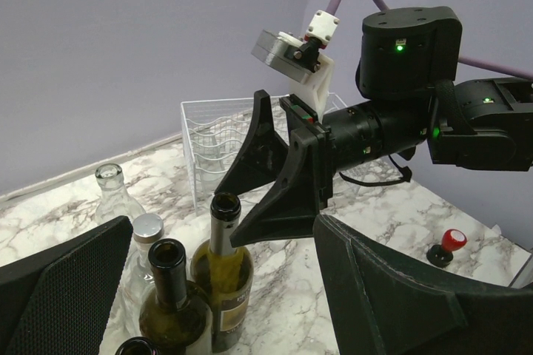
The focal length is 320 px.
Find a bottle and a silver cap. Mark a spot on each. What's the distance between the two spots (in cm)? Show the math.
Bottle: at (176, 316), depth ≈ 29.7 cm
Silver cap: at (148, 225), depth ≈ 34.3 cm
Difference across the image ≈ 8.7 cm
Depth difference = 34.3 - 29.7 = 4.6 cm
Distance = √(difference across the image² + depth difference²) = √(8.7² + 4.6²) = 9.8 cm
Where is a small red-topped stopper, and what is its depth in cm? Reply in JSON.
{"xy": [453, 239], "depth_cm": 56.2}
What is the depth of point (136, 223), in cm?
34.2
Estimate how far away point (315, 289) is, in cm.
55.5
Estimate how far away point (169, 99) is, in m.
0.788
